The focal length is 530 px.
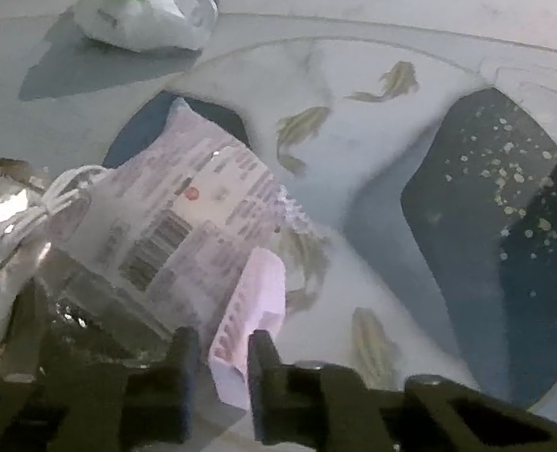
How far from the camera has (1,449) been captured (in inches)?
2.38

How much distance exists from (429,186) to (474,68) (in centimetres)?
10.8

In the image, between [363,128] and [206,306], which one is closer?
[206,306]

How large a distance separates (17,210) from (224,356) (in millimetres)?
112

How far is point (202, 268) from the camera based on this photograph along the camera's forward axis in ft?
0.533

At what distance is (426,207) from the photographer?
0.242 m

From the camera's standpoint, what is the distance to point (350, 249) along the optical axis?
22.8cm

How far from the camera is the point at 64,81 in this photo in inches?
11.76

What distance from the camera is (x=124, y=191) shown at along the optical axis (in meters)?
0.178

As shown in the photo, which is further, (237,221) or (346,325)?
(346,325)

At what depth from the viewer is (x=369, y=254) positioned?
8.89 inches

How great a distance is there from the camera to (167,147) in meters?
0.189

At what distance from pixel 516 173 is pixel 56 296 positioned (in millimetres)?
221

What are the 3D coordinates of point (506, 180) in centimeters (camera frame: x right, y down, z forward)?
(11.5, -2.2, 25.3)

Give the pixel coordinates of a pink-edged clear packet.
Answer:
(244, 329)

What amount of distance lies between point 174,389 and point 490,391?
5.64 inches

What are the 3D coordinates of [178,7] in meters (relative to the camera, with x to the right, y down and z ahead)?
(-0.056, -0.126, 0.290)

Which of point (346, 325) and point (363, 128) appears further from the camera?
point (363, 128)
